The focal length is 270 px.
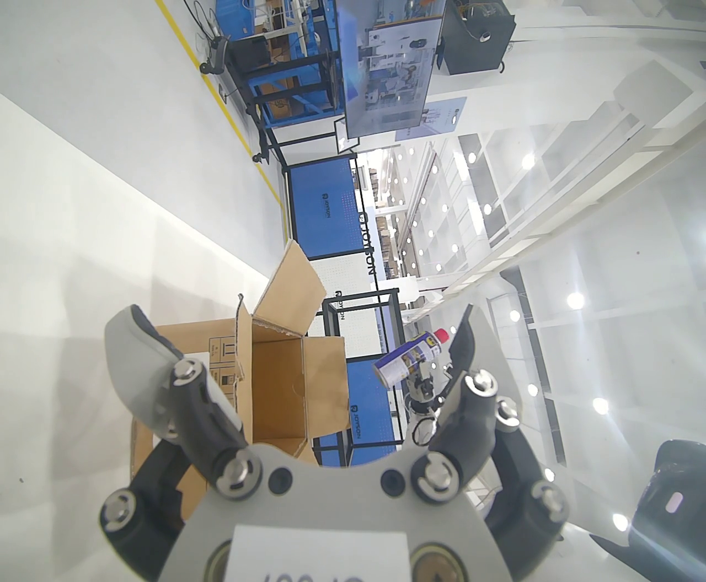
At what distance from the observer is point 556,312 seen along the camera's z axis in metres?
4.474

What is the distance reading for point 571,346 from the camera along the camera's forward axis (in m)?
4.308

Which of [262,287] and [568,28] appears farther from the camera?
[568,28]

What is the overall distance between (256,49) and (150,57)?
1117 mm

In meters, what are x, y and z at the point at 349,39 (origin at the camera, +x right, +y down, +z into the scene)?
(0.096, -2.050, 2.003)

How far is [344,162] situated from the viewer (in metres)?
3.763

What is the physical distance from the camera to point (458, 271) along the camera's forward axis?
5.918 meters

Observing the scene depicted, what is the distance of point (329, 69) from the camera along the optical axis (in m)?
2.219

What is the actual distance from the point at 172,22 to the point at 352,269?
270.3cm

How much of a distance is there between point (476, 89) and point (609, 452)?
5649mm

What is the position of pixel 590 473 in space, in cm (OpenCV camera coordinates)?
(422.9, 297.6, 400.9)

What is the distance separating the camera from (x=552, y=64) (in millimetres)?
2945

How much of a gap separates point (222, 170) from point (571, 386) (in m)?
5.951

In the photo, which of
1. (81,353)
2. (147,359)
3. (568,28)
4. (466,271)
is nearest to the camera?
(147,359)

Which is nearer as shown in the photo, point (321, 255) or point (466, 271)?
point (321, 255)

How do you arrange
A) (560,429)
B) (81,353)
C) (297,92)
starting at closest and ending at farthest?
1. (81,353)
2. (297,92)
3. (560,429)

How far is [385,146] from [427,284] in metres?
3.314

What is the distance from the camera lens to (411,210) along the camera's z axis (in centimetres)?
603.9

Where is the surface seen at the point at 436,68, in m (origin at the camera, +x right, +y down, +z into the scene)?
(1.199, -2.747, 3.047)

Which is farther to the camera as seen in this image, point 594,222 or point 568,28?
point 594,222

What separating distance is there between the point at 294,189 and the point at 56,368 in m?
3.901

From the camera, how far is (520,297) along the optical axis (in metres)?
5.195

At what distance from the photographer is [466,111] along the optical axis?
3308 mm
